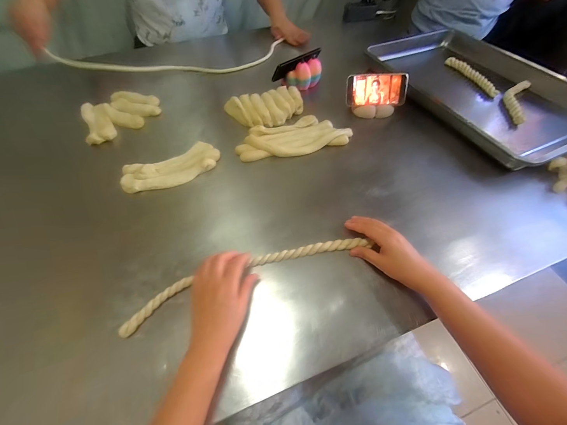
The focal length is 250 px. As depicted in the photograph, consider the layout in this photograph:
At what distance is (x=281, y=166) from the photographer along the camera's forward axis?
22.39 inches

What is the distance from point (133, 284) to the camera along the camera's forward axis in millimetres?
400

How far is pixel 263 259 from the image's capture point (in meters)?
0.420

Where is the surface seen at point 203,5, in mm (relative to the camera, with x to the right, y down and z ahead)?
(-317, -824, 984)

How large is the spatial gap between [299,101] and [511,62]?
704 millimetres

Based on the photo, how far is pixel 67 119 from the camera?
1.095m

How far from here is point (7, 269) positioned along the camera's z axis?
0.751 meters

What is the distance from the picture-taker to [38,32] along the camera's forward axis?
0.719 meters

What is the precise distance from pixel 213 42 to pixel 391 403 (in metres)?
1.343

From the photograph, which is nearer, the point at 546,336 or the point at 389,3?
the point at 546,336

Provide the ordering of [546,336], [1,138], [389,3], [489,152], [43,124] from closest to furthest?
[489,152] → [1,138] → [43,124] → [546,336] → [389,3]

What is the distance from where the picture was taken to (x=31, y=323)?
76.2 centimetres

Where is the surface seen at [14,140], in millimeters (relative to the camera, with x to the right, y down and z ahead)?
(-971, -260, 893)

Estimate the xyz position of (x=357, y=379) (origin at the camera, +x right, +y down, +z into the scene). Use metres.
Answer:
(0.131, 0.294, 0.436)

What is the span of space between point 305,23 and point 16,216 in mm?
1718

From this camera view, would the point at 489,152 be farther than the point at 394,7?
No

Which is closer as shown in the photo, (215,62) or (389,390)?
(389,390)

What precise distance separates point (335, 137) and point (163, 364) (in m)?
0.547

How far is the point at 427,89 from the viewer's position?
855mm

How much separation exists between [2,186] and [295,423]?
112.5 centimetres

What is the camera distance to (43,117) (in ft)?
3.301

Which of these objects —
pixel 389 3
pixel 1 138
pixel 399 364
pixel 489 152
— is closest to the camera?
pixel 399 364

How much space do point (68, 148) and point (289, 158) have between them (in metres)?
1.104
